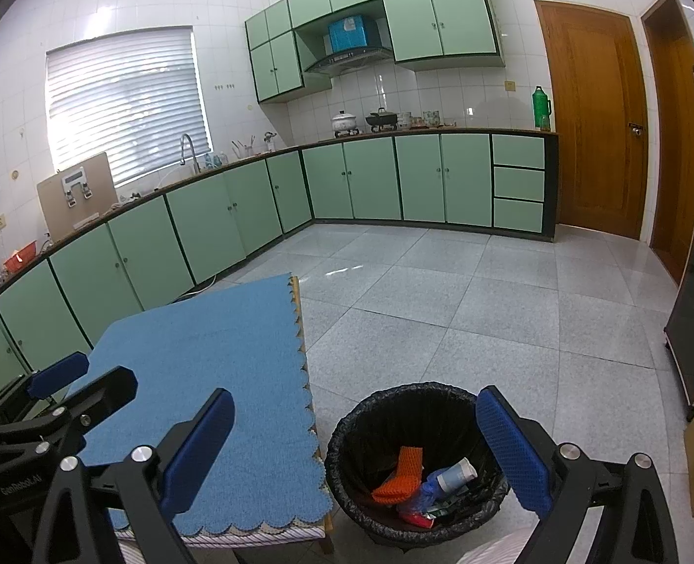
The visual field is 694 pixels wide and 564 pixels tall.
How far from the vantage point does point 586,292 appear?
123.7 centimetres

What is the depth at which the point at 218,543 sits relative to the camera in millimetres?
197

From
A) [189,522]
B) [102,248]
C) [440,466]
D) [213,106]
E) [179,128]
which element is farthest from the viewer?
[213,106]

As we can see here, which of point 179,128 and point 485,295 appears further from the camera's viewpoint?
point 179,128

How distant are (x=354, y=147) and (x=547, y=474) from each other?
255.1 cm

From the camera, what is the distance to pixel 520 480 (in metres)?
0.070

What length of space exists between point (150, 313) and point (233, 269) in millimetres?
1695

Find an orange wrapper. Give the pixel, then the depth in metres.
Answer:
(401, 476), 0.580 metres

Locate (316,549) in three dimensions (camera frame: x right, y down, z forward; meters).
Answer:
(-0.083, 0.658, 0.524)

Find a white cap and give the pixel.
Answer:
(448, 479)

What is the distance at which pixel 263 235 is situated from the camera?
2.427 metres

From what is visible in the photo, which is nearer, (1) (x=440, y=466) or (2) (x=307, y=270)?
(1) (x=440, y=466)

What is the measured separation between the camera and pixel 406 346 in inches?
46.60

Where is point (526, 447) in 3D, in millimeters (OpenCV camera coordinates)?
(56, 51, 72)

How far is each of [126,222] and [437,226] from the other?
2213 mm

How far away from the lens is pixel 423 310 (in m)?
1.381

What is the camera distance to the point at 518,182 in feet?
5.781

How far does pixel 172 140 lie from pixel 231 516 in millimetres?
2703

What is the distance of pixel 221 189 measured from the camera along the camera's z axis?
200.1 cm
